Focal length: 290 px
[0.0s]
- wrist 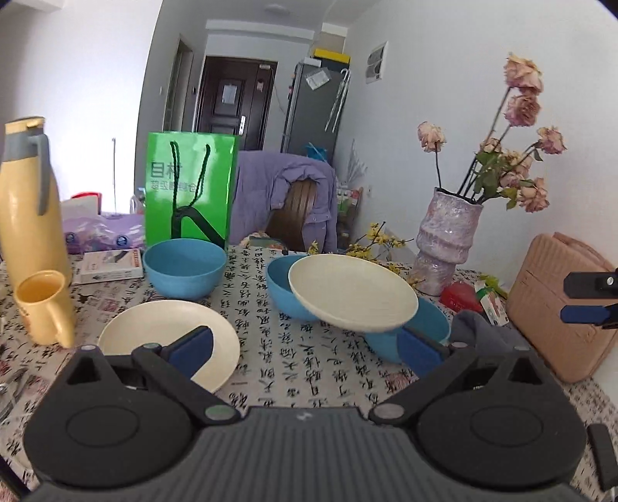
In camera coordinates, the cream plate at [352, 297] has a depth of 41.3 centimeters.
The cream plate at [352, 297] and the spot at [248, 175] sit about 86.0 centimeters from each other.
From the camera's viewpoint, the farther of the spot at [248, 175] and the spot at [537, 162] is the spot at [248, 175].
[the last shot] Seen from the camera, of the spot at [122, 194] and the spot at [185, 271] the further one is the spot at [122, 194].
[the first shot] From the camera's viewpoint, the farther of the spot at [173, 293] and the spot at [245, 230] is the spot at [245, 230].
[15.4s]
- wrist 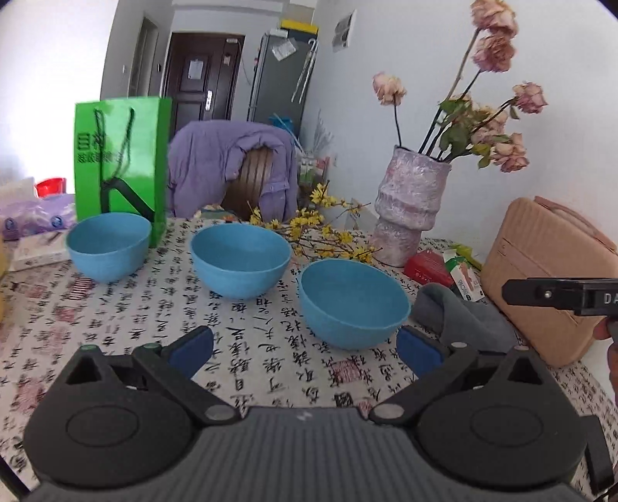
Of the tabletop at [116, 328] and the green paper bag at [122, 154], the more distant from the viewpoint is the green paper bag.
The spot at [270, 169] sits 105.4 centimeters from the camera.
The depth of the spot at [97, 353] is 7.5 centimeters.
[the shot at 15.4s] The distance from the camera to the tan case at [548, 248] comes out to 37.5 centimeters.
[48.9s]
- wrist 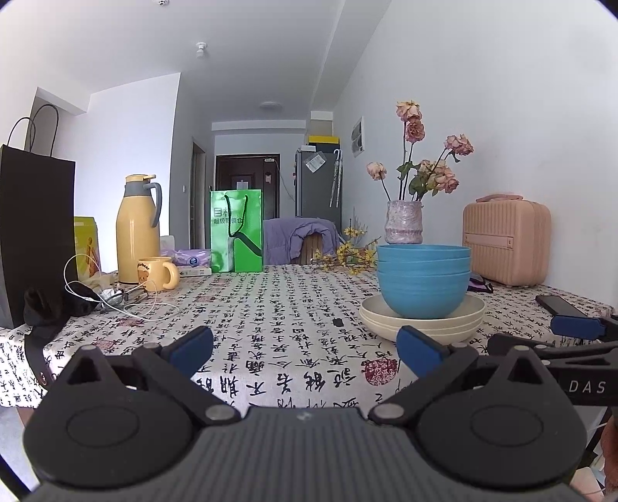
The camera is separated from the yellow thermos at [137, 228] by 68.4 centimeters.
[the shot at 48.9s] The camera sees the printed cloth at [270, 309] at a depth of 52.0 centimeters.
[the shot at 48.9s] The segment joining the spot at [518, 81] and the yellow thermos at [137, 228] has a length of 124.1 centimeters.
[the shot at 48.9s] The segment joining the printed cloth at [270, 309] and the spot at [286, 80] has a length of 337.1 centimeters.
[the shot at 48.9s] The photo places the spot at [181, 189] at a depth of 318.9 centimeters.
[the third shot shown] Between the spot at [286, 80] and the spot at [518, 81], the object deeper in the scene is the spot at [286, 80].
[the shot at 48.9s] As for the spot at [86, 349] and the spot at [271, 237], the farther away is the spot at [271, 237].
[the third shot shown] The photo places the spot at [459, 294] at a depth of 35.4 centimeters.
